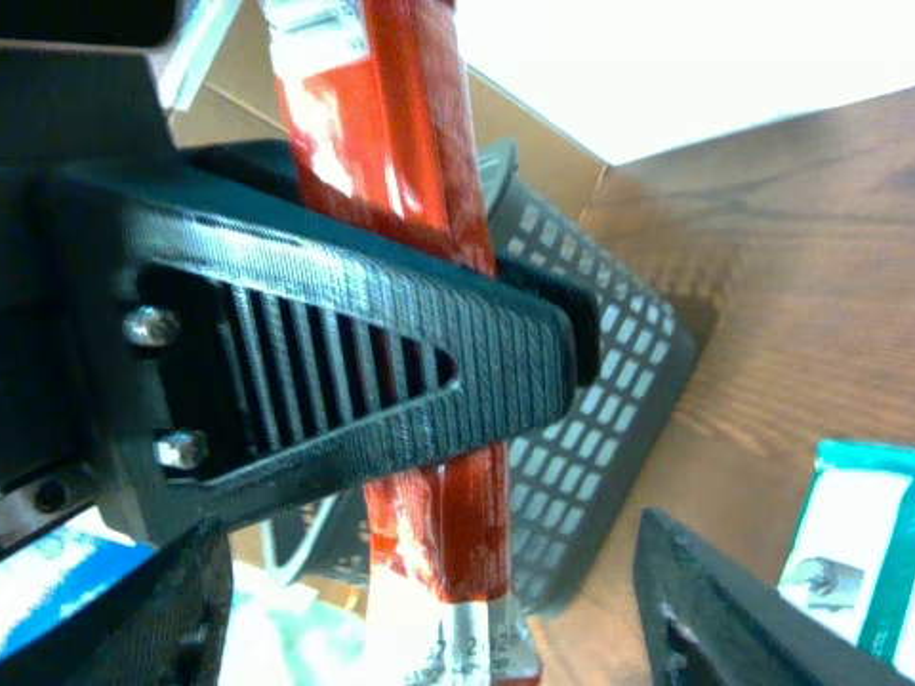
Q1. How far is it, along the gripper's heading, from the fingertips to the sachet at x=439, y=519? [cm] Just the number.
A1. 0.6

